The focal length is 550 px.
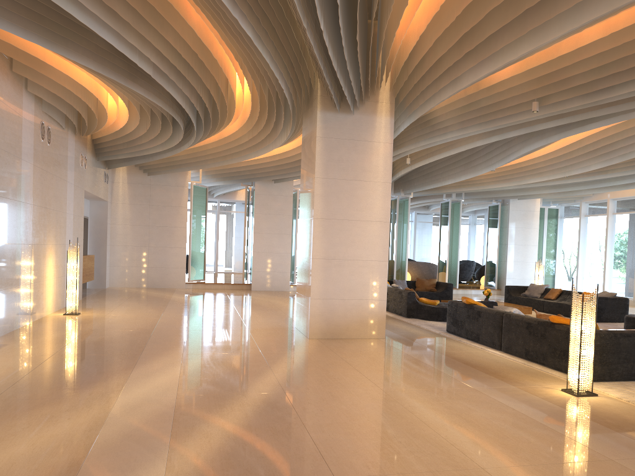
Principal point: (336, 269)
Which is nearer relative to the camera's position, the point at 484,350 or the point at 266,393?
the point at 266,393

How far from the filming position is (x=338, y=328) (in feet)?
28.4

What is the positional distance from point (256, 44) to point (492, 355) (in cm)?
507

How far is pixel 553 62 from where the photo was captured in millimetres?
7168

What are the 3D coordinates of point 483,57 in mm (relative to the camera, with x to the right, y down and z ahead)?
(1639, -2366, 6140)

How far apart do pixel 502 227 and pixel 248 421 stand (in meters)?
17.7

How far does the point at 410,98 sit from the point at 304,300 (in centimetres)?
356

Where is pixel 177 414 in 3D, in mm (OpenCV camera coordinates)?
(-1290, 1179, 4463)

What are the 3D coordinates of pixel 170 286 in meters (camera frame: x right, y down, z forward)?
(-5.29, 0.52, 17.49)

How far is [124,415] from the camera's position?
4396 millimetres

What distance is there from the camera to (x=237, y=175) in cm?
1748

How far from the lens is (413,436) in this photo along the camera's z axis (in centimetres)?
415

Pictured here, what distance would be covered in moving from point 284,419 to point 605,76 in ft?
19.3

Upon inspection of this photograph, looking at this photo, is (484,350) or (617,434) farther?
(484,350)

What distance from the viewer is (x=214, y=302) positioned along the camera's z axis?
13669 millimetres

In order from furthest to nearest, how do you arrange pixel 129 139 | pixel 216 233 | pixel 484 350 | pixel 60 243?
pixel 216 233 > pixel 129 139 > pixel 60 243 > pixel 484 350

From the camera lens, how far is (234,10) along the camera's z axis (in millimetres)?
5044

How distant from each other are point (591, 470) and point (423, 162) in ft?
33.3

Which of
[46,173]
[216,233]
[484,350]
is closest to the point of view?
[484,350]

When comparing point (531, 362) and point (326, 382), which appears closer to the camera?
point (326, 382)

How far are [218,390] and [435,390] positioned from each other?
7.07 ft

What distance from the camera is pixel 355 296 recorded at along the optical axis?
870cm

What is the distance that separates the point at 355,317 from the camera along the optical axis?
8.71 meters
